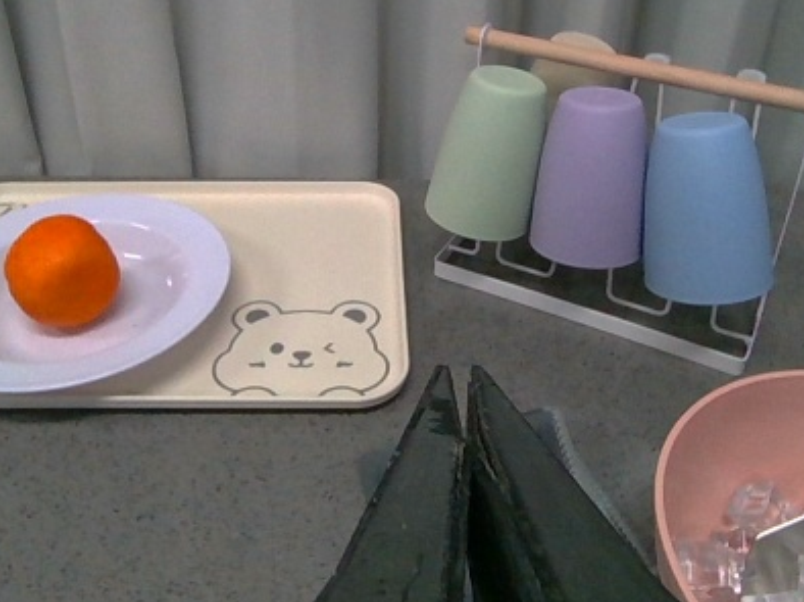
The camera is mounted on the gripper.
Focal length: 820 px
Could you tell me whether the orange would fit into a gap 0.04 m wide?
Answer:
No.
How far does the camera sit from the orange?
Answer:
0.541 m.
